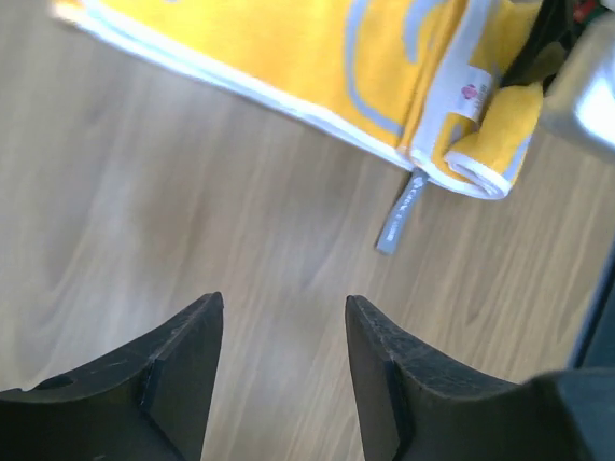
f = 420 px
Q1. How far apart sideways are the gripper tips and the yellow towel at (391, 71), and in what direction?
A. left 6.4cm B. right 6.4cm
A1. B

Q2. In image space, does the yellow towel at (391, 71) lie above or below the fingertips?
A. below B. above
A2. B

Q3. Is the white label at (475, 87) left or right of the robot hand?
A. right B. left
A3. A

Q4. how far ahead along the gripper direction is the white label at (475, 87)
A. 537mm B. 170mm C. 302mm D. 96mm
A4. B

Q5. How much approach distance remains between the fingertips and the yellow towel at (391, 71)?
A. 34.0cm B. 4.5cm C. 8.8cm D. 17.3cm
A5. D

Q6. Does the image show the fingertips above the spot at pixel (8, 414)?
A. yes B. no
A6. A

